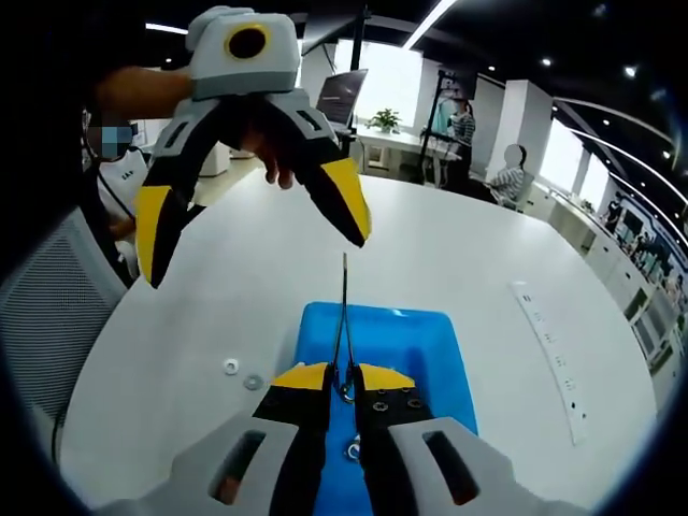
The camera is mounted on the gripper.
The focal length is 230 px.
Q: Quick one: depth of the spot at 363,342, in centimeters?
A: ~19.7cm.
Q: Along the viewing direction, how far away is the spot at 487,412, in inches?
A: ~5.9in.
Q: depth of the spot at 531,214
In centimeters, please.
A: ~229.1cm.
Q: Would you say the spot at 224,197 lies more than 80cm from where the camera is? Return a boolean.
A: False
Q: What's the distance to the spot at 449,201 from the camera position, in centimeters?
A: ~59.2cm.
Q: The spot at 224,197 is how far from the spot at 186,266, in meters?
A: ~0.245m.
